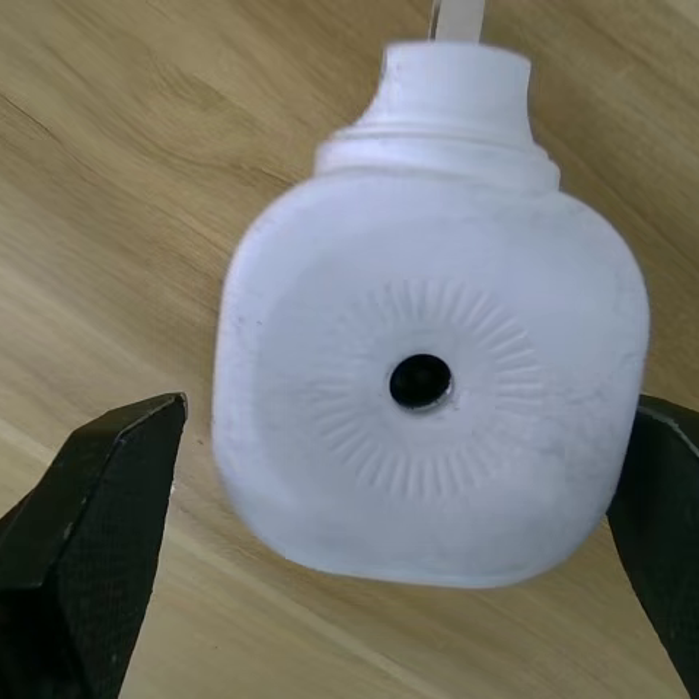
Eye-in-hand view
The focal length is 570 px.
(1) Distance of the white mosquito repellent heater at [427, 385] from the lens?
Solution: 0.080 metres
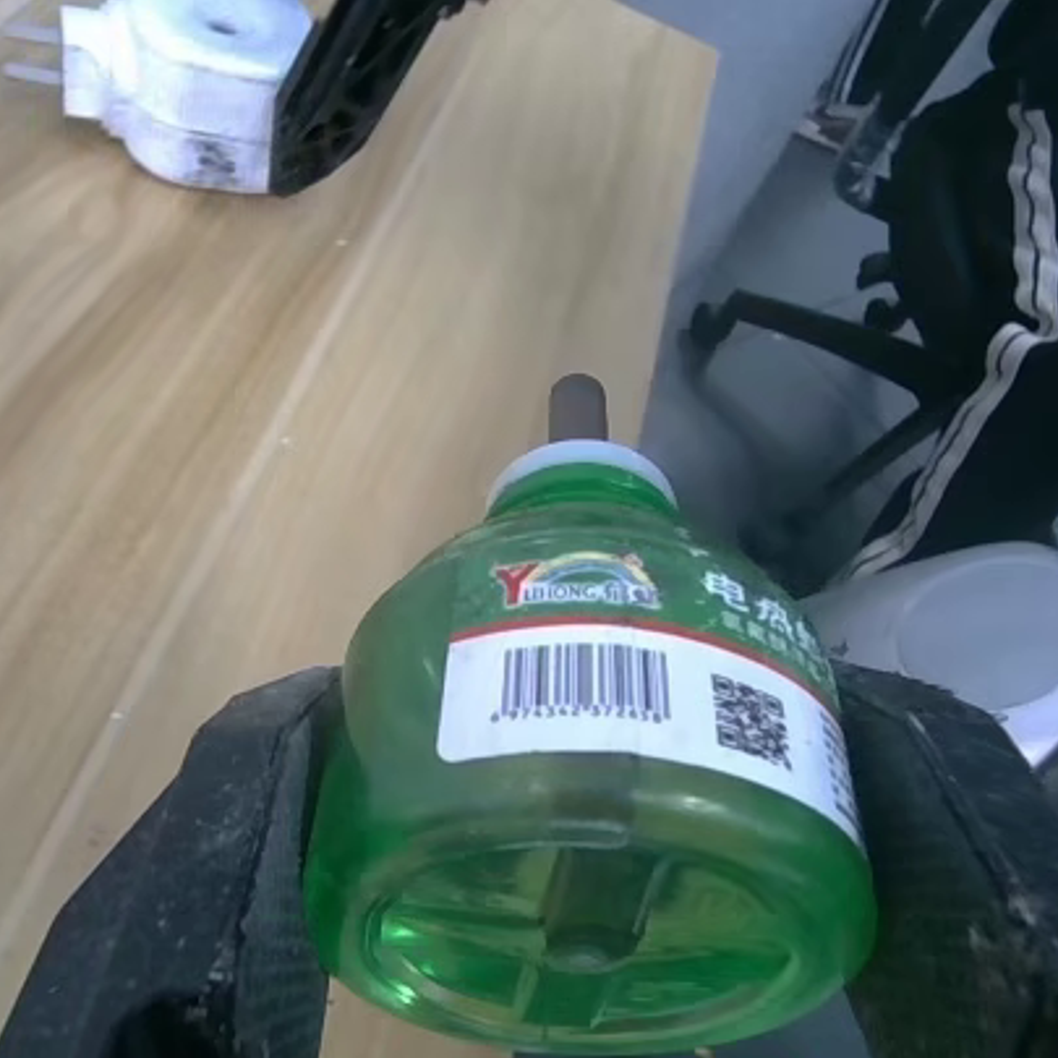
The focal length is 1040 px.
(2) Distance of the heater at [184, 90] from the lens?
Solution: 0.286 metres
